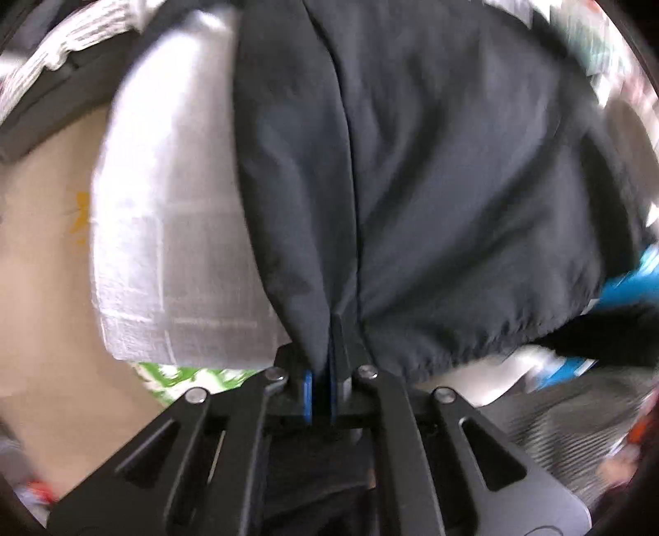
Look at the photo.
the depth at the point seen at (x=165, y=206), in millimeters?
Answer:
157
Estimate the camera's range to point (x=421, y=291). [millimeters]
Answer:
149
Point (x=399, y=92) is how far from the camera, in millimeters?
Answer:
125
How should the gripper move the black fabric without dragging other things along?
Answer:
Grip it firmly and lift slowly
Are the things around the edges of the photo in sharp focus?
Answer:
No, they look blurry
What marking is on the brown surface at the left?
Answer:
A small yellow-orange mark
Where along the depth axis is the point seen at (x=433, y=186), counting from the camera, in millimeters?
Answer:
134
